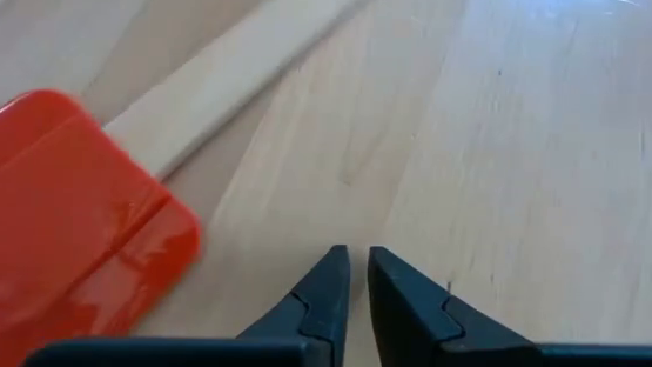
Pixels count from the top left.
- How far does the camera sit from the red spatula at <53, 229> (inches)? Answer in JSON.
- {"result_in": 3}
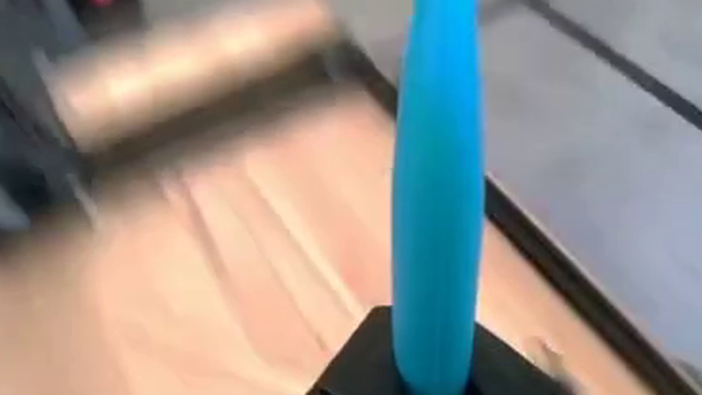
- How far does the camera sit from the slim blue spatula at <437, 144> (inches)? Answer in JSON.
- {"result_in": 3}
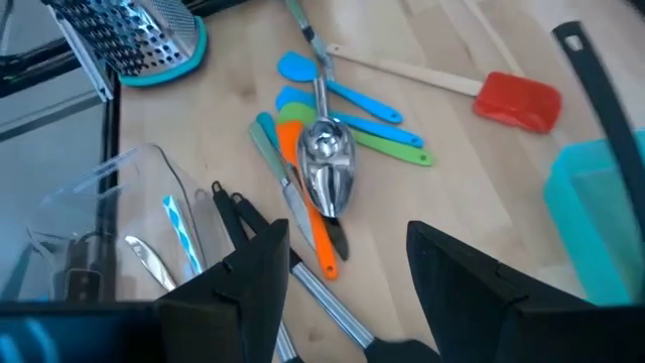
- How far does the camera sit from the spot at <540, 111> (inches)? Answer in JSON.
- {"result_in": 14}
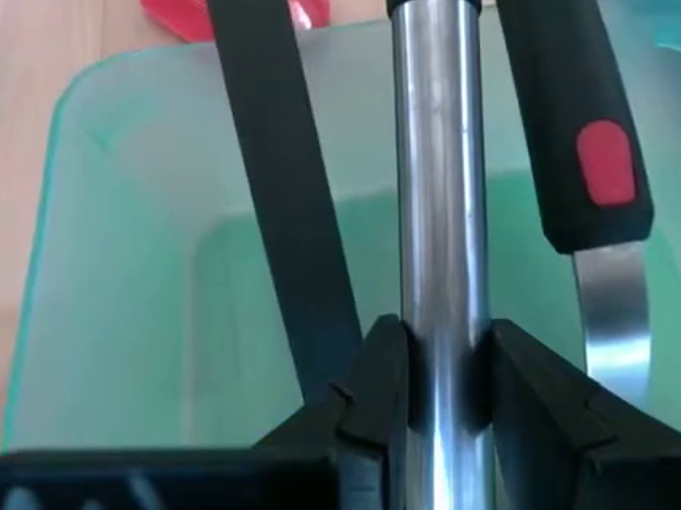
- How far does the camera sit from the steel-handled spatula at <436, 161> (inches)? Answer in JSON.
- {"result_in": 4}
